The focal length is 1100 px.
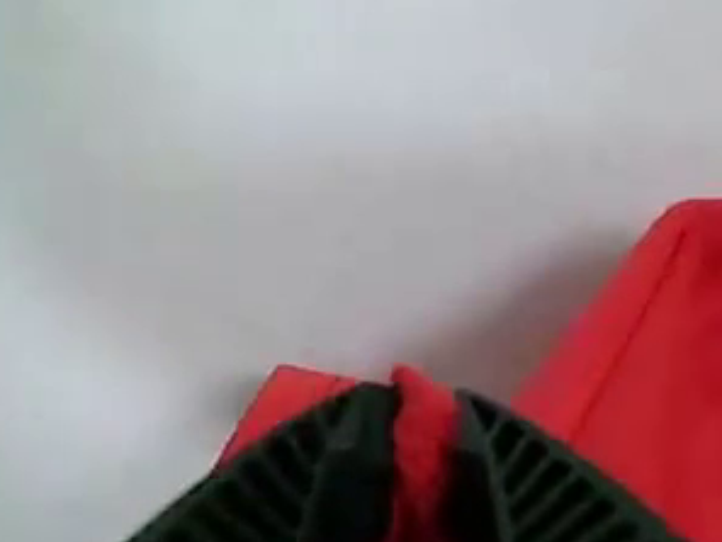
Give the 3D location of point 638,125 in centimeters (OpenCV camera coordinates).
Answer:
(5.6, -2.9, 21.7)

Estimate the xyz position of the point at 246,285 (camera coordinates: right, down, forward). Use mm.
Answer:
(-23, 3, 225)

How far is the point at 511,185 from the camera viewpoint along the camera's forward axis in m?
0.220

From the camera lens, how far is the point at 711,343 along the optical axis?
0.675 feet

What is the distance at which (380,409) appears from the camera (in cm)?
13.0

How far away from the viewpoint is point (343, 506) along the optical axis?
0.119 meters

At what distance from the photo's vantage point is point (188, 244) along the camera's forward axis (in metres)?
0.225

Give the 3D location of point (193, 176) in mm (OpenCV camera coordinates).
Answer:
(-33, -19, 224)

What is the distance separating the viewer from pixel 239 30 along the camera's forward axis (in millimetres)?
221

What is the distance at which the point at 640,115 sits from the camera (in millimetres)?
217

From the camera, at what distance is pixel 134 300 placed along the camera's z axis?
0.227 meters

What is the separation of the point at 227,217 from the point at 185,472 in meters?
0.053

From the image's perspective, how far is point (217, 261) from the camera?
225 mm

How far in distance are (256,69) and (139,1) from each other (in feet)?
0.085

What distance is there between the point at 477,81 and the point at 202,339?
0.250 feet

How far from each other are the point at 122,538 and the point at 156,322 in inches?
1.78

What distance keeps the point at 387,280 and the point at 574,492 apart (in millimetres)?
118

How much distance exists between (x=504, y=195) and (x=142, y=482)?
94 millimetres
